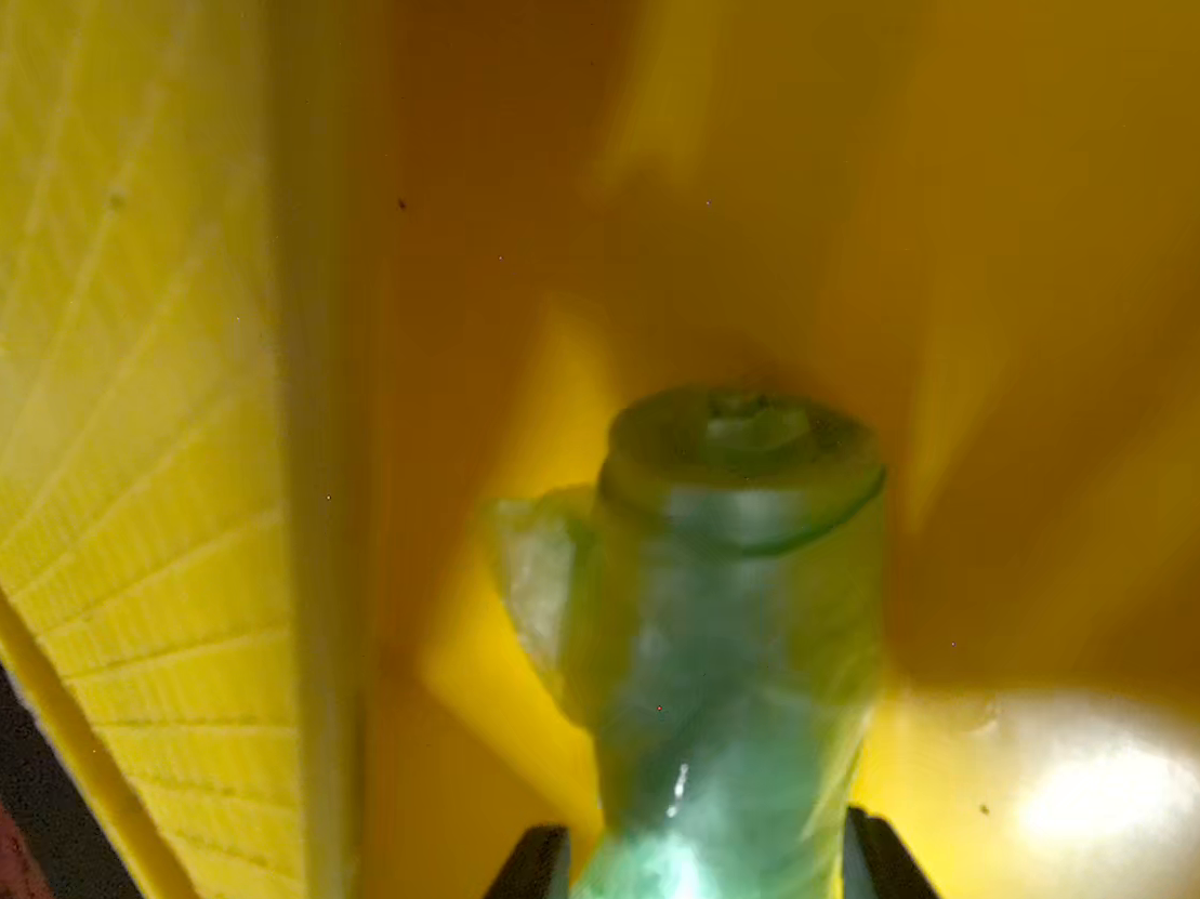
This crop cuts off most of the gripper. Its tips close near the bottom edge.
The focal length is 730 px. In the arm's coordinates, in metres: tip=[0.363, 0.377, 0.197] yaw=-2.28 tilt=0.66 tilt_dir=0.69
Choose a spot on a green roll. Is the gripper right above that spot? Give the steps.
Green roll: at (712, 727)
Where the gripper would land: (691, 863)
Offset right in the picture: about 0.004 m
Offset up in the picture: about 0.023 m
Picture right, in the arm's axes = (cos(yaw), sin(yaw)) = (cos(-2.28), sin(-2.28)) = (-0.651, -0.759)
Picture up, in the arm's axes = (-sin(yaw), cos(yaw)) = (0.759, -0.651)
Move = offset right * picture right + offset up * picture up = 0.004 * (-0.651, -0.759) + 0.023 * (0.759, -0.651) = (0.015, -0.018) m
Target = tip + move = (0.363, 0.377) + (0.015, -0.018) = (0.378, 0.359) m
Length of the move = sqrt(0.015^2 + (-0.018)^2) = 0.023 m
Lined up (within 0.02 m)? 0.023 >= 0.02, so no
